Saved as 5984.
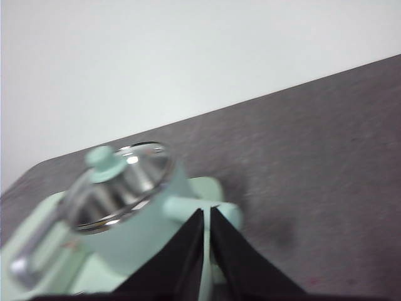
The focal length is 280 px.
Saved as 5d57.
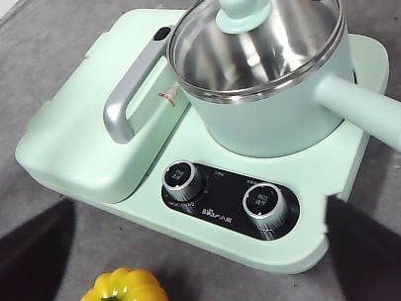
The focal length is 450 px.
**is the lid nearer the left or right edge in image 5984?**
left

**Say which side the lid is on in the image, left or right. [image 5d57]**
right

